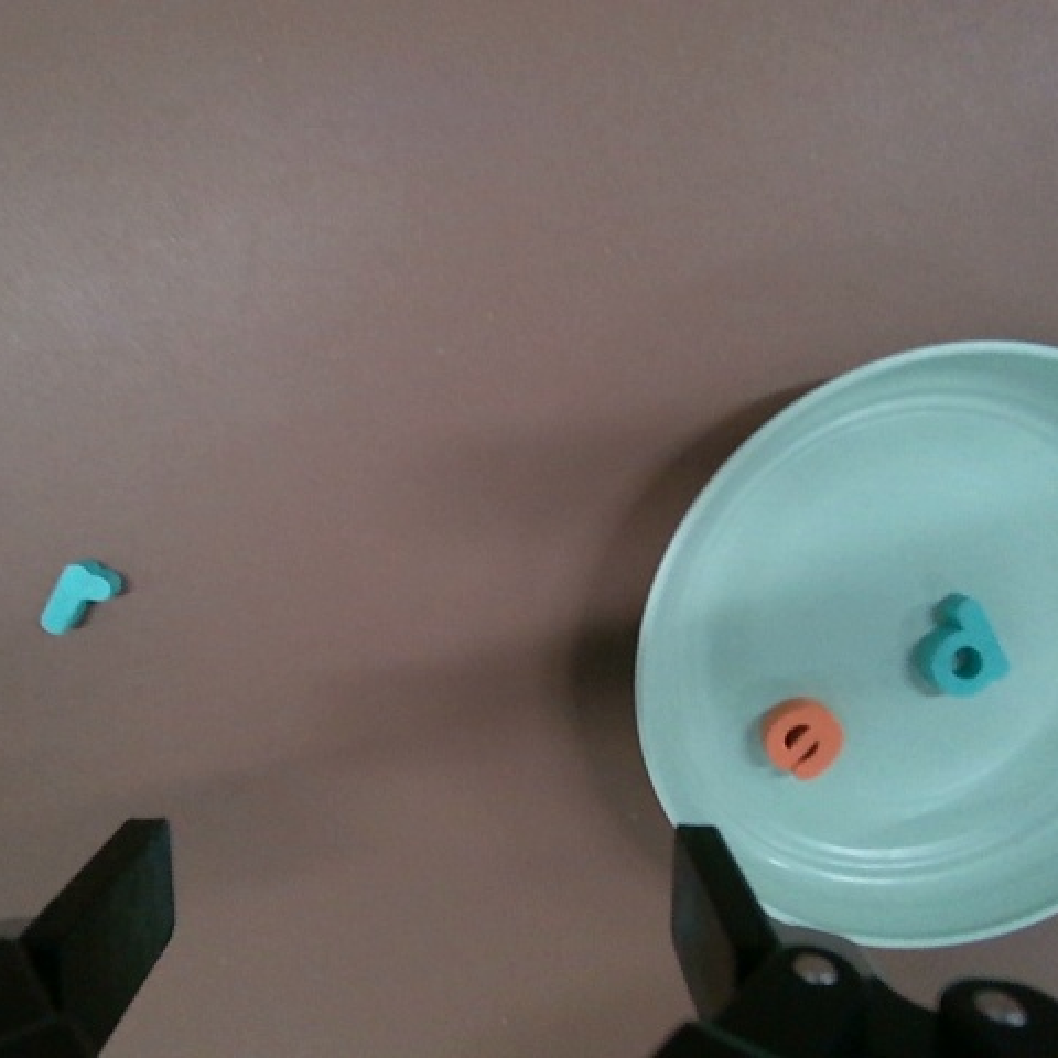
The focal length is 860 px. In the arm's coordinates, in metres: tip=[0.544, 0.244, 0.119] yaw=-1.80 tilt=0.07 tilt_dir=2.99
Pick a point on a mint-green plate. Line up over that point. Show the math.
Mint-green plate: at (997, 472)
Going straight down, the gripper lands at: (447, 643)
Gap right in the picture ~ 0.178 m
Gap up in the picture ~ 0.055 m
Picture right, in the arm's axes = (cos(yaw), sin(yaw)) = (cos(-1.80), sin(-1.80)) = (-0.227, -0.974)
Picture up, in the arm's axes = (-sin(yaw), cos(yaw)) = (0.974, -0.227)
Move = gap right * picture right + gap up * picture up = 0.178 * (-0.227, -0.974) + 0.055 * (0.974, -0.227) = (0.013, -0.186) m
Target = tip + move = (0.544, 0.244) + (0.013, -0.186) = (0.557, 0.058) m
Distance to move = sqrt(0.013**2 + (-0.186)**2) = 0.186 m
Lined up already (within 0.02 m)? 0.186 >= 0.02, so no
